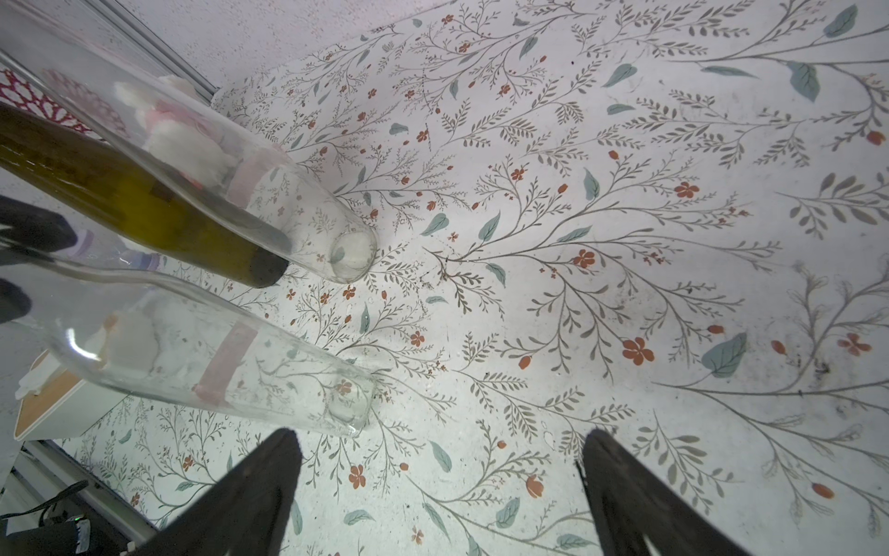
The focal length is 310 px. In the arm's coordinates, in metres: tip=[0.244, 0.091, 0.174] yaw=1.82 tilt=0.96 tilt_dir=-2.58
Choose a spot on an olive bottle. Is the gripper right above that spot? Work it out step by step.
Olive bottle: at (144, 211)
Spot straight below the gripper: (533, 435)
Error right in the picture ≈ -0.310 m
Error up in the picture ≈ 0.175 m
Picture right, in the arm's axes = (cos(yaw), sin(yaw)) = (cos(1.82), sin(1.82)) = (-0.247, 0.969)
Picture up, in the arm's axes = (-sin(yaw), cos(yaw)) = (-0.969, -0.247)
Move = error right × picture right + error up × picture up = -0.310 × (-0.247, 0.969) + 0.175 × (-0.969, -0.247) = (-0.093, -0.344) m
New position = tip + move = (0.244, 0.091) + (-0.093, -0.344) = (0.151, -0.253) m
Length of the move = √((-0.093)² + (-0.344)²) = 0.356 m
Lined up (within 0.02 m)? 0.356 ≥ 0.02, so no
